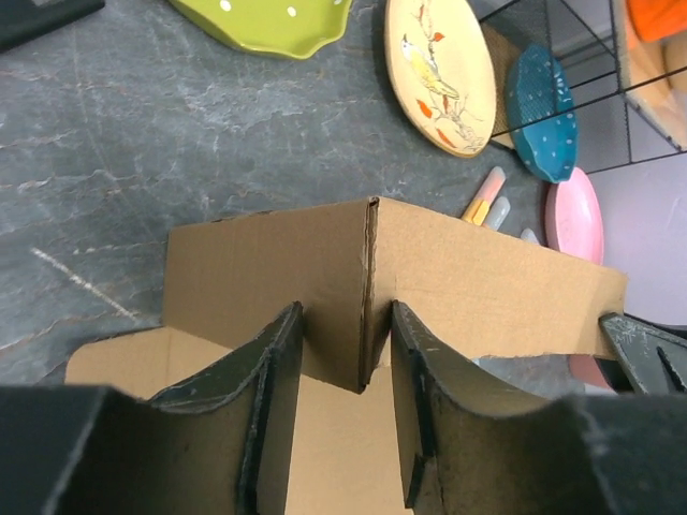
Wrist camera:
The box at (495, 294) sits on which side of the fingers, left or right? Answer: Right
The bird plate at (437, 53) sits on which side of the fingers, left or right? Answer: Right
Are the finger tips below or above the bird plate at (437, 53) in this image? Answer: Below
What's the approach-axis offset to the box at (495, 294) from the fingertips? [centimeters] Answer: 2.7 cm
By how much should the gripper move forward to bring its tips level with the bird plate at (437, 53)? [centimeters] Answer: 39.4 cm
